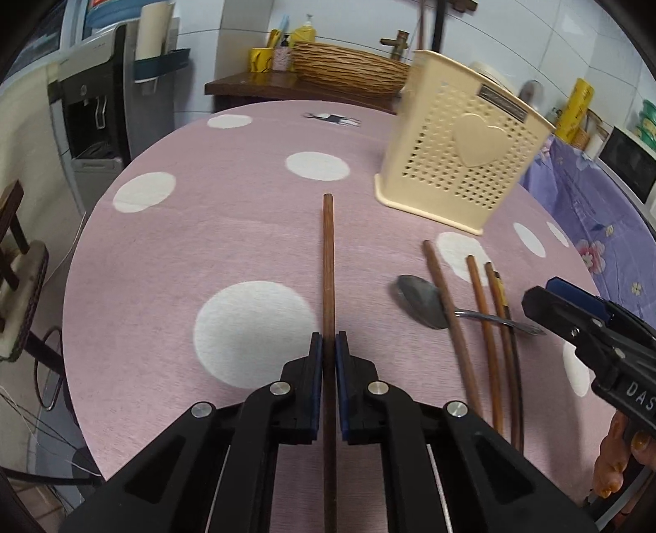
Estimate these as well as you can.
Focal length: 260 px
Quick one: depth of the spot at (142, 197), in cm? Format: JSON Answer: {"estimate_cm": 18.5}
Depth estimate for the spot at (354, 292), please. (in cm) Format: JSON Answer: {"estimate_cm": 16.5}
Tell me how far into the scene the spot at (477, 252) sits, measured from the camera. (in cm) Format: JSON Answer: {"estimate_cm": 22.6}
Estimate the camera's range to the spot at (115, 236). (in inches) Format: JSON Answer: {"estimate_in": 6.0}
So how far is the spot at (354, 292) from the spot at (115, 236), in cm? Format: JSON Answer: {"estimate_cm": 19.5}
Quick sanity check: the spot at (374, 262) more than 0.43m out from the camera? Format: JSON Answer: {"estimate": false}
